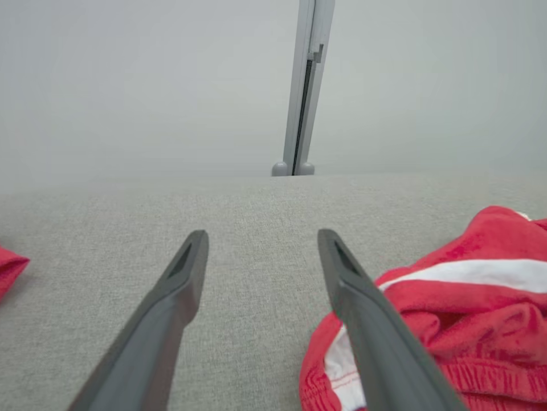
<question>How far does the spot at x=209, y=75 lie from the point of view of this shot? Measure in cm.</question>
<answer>around 57.9 cm</answer>
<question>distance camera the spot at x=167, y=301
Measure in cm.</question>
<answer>around 7.1 cm</answer>
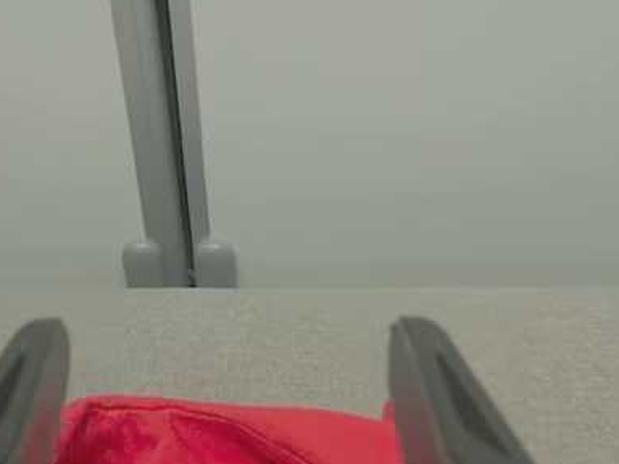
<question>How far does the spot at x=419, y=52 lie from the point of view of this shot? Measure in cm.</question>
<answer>around 67.6 cm</answer>
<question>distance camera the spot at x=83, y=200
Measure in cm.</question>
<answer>around 74.7 cm</answer>
